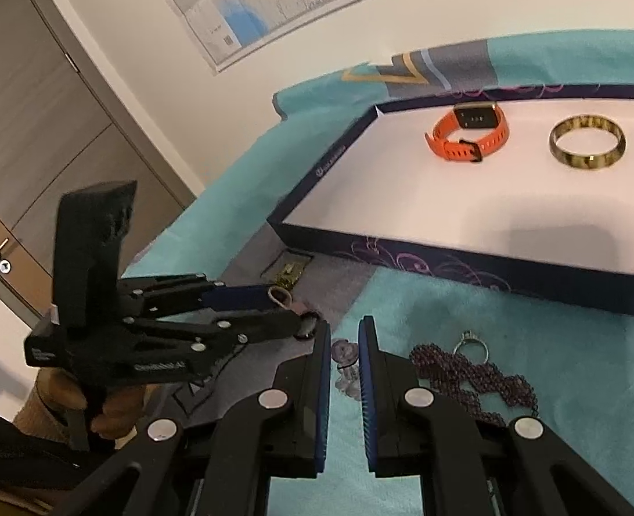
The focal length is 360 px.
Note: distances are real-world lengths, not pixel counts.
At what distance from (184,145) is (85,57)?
61.4 cm

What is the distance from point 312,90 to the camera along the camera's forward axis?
0.55 meters

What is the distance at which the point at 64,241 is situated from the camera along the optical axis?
0.15m

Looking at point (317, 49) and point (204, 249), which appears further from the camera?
point (317, 49)

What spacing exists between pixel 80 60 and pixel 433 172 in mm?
1498

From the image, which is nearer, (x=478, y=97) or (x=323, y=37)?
(x=478, y=97)

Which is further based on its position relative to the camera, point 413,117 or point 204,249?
point 204,249

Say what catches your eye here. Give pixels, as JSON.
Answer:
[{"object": "clear beads", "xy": [344, 357]}, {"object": "purple bead chain", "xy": [473, 375]}]

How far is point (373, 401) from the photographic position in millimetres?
76

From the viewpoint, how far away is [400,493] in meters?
0.13

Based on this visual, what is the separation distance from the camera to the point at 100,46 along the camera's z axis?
1.07 m

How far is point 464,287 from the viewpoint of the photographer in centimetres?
18.9

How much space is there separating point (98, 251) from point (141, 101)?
4.503ft

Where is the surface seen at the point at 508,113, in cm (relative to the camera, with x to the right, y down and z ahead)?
(16.7, -12.7, 26.2)

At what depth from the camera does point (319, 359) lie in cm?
9.4

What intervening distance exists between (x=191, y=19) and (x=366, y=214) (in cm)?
67.7

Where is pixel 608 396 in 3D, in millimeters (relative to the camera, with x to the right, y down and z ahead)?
(121, 61, 105)

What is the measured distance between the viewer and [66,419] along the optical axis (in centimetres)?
18.9
